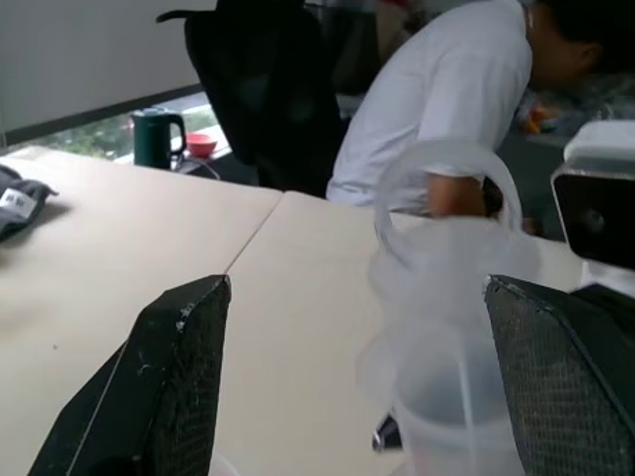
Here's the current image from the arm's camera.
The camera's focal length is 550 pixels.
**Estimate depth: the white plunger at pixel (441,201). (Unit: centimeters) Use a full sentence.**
The white plunger at pixel (441,201) appears at a camera distance of 87.1 centimeters.

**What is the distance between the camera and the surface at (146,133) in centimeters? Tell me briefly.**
The surface at (146,133) is at a depth of 145.5 centimeters.

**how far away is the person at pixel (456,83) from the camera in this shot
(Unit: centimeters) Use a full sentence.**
The distance from the camera to the person at pixel (456,83) is 93.6 centimeters.

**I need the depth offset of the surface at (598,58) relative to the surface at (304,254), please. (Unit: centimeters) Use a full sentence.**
Along the viewing axis, the surface at (598,58) lies beyond the surface at (304,254) by 45.6 centimeters.

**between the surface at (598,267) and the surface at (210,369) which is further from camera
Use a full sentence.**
Of the pair the surface at (598,267) and the surface at (210,369), the one farther out is the surface at (598,267).

